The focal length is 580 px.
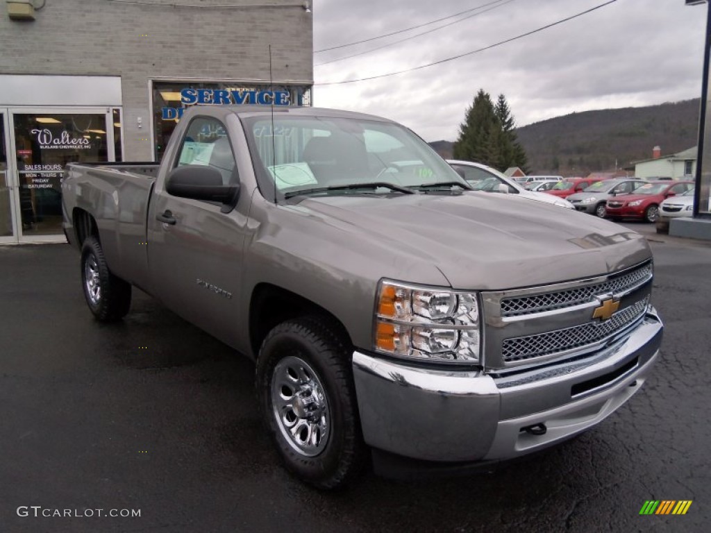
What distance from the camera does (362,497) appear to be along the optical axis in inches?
113

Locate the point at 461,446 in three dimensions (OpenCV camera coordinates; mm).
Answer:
(417, 709, 2301)

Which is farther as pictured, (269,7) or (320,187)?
(269,7)

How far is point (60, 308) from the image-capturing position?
20.8ft

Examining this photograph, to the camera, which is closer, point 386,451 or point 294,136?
point 386,451

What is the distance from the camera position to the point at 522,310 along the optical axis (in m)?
2.43

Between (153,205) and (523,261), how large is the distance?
287 cm

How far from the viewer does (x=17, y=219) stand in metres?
11.0

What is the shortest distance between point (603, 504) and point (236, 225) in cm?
237

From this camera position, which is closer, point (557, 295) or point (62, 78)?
point (557, 295)

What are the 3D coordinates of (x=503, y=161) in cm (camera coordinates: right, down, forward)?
(1889, -1347, 7488)

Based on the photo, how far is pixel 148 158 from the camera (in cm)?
1148

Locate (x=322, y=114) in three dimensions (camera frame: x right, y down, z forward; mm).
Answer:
(-236, -1086, 4188)

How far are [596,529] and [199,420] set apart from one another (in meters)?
2.32

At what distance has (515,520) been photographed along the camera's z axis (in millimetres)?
2701

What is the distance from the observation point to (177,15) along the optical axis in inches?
439

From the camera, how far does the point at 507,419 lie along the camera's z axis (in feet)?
7.45

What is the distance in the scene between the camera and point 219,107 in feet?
13.3

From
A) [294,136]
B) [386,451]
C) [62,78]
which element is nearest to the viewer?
[386,451]

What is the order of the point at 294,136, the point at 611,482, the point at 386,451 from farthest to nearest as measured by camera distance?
the point at 294,136, the point at 611,482, the point at 386,451

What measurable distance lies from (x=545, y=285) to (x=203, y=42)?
10.5 m

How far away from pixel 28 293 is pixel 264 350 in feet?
17.4

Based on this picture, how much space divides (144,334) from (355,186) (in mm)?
2935
